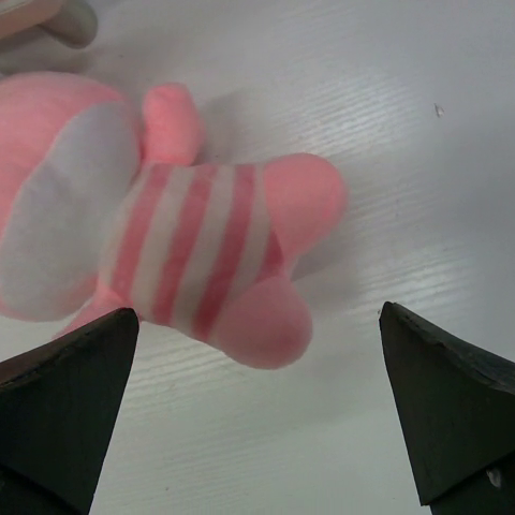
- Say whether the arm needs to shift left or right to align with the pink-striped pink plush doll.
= left
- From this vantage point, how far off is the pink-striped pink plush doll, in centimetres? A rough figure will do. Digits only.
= 16
